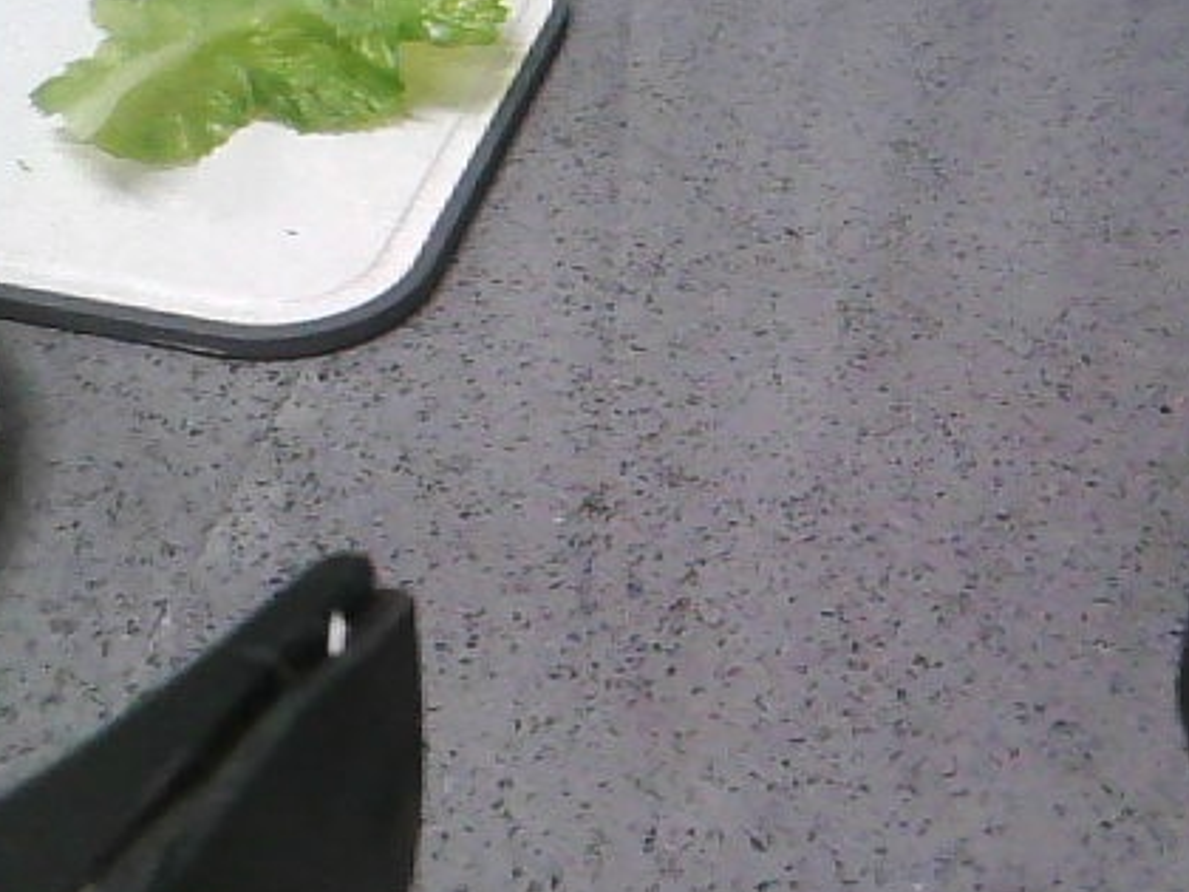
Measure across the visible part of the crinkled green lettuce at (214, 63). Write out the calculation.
Actual span ≈ 14.7 cm
Endpoints: (35, 102), (503, 1)
Span in pixels = √((503 − 35)² + (102 − 1)²) = 479 px
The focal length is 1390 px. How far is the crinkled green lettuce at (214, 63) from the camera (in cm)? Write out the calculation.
Distance = focal length × actual span ÷ span in pixels = 1390 × 14.7 ÷ 479 = 42.7 cm
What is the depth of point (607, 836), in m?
0.27
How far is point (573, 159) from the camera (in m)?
0.46
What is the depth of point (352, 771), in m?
0.10
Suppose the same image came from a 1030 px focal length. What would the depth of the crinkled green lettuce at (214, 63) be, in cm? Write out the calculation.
Distance = focal length × actual span ÷ span in pixels = 1030 × 14.7 ÷ 479 = 31.6 cm
